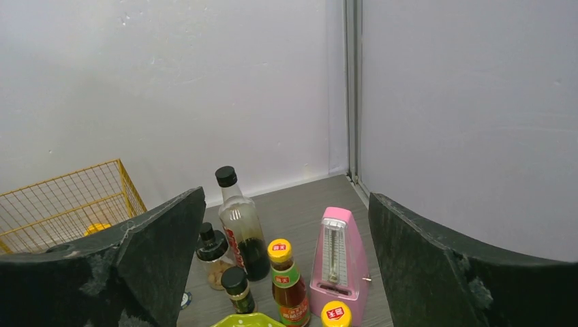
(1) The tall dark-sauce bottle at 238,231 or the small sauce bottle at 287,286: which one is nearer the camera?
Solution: The small sauce bottle.
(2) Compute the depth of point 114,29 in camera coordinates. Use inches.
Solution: 22.2 in.
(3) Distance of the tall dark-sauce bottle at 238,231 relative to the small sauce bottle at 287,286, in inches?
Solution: 5.2 in.
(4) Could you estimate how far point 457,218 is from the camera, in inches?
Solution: 18.1 in.
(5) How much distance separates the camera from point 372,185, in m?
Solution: 0.764 m.
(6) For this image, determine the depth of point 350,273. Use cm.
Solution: 44.9 cm.
